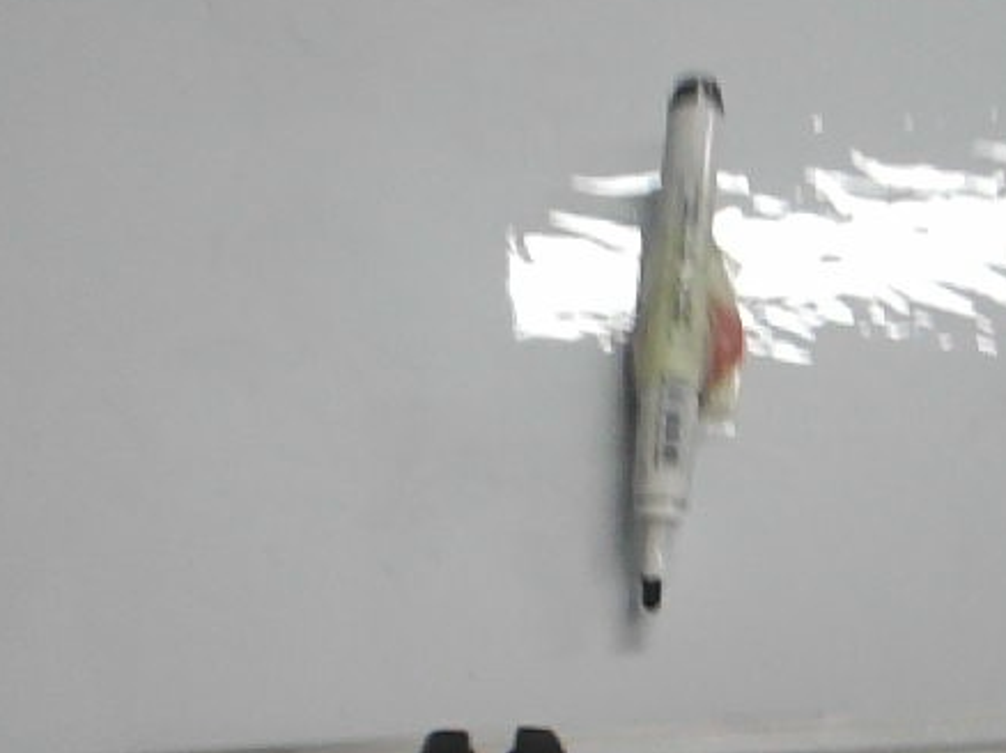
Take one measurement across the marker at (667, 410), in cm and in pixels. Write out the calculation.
Real size ≈ 14.0 cm
Edge pixels: (650, 609), (696, 76)
Size in the image = √((696 − 650)² + (609 − 76)²) = 535 px
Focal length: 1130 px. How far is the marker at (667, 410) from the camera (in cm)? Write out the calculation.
Depth = focal length × real size ÷ size in the image = 1130 × 14.0 ÷ 535 = 29.6 cm
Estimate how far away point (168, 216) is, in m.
0.322
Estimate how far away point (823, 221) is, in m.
0.326
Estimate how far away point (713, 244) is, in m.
0.298
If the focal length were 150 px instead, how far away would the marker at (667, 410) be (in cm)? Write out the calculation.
Depth = focal length × real size ÷ size in the image = 150 × 14.0 ÷ 535 = 3.9 cm
